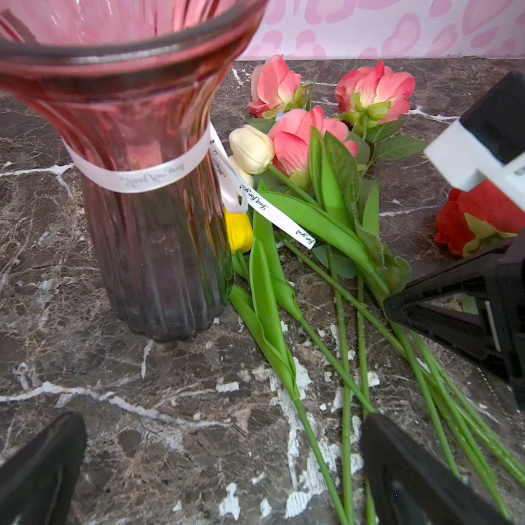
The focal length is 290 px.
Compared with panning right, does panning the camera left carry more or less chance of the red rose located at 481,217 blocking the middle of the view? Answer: less
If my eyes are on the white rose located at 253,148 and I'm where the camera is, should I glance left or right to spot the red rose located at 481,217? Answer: right
